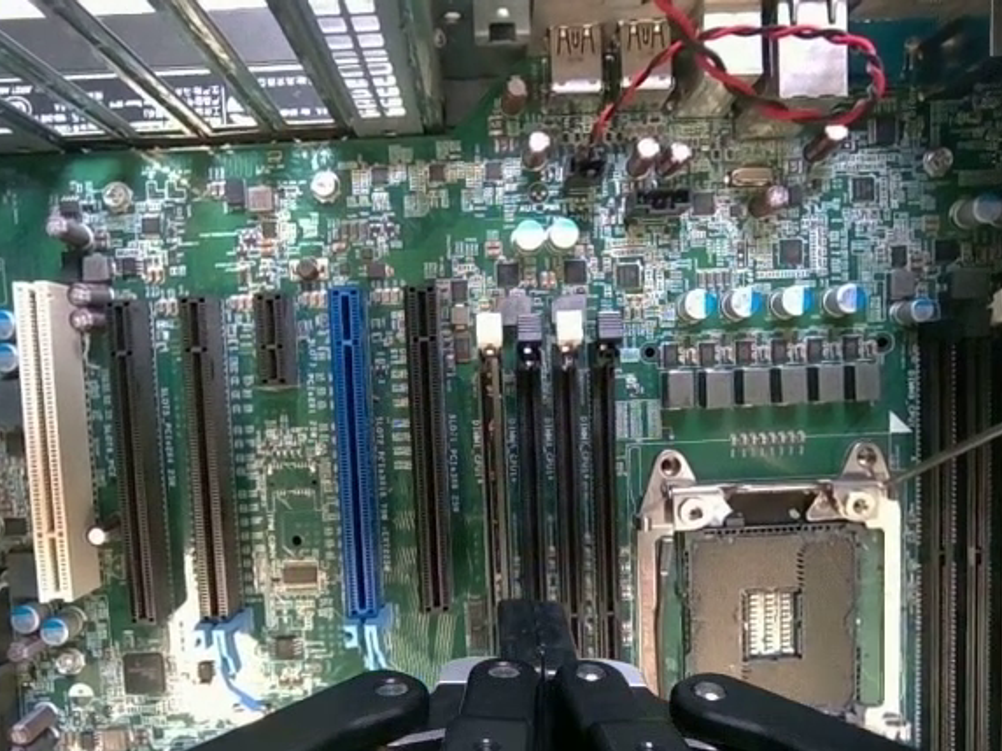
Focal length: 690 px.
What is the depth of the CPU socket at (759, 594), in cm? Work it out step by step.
True size ~ 7.6 cm
Opposite edges: (640, 598), (901, 590)
Size in pixels = sqrt((901 - 640)**2 + (598 - 590)**2) = 261 px
Depth = focal length * true size / size in pixels = 690 * 7.6 / 261 = 20.1 cm
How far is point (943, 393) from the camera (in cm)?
19.4
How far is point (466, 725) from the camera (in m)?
0.092
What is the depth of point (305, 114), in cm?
17.9
